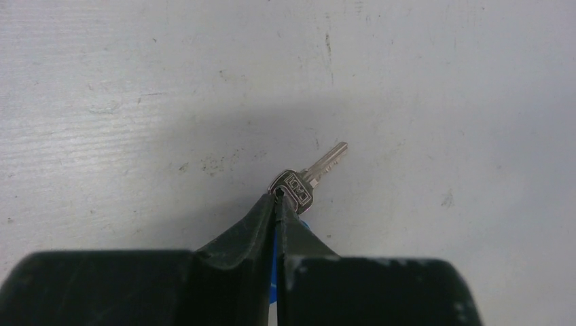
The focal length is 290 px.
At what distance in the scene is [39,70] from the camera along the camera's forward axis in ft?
0.374

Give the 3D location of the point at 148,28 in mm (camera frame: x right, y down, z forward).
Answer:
(-60, -60, 126)

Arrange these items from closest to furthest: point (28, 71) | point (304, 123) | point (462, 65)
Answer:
point (28, 71), point (304, 123), point (462, 65)

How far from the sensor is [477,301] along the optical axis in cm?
20.6

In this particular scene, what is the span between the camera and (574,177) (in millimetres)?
237

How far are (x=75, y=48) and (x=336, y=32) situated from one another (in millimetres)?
121

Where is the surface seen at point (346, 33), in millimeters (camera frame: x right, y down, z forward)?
(32, -72, 158)

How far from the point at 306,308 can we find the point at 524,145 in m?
0.254

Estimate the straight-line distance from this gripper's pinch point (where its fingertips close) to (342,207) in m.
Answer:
0.040

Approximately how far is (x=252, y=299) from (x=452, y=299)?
48 millimetres

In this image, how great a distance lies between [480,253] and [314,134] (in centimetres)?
15.2

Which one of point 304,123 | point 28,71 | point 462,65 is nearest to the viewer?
point 28,71

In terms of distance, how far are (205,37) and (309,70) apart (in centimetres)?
5.3

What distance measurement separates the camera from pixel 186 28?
0.430 ft

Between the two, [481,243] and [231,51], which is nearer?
[231,51]

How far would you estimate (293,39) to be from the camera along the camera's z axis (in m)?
0.148

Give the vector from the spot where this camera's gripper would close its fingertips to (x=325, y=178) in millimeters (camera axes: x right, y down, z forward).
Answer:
(26, -10, 10)

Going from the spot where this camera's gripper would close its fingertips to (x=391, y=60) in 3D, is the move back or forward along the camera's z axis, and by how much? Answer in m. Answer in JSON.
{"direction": "forward", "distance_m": 0.020}

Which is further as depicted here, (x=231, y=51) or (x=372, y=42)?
(x=372, y=42)

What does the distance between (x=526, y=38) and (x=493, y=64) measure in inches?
1.51

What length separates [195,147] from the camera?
13.5cm

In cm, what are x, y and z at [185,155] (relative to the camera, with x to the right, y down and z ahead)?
(-4.6, -0.5, 13.4)

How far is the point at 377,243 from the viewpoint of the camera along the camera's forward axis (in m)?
0.174

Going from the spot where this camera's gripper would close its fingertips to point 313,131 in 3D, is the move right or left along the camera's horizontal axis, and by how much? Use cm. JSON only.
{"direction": "right", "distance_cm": 1.9}

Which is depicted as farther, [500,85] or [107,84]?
[500,85]

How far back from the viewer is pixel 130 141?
0.414ft

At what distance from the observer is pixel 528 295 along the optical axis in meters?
0.225
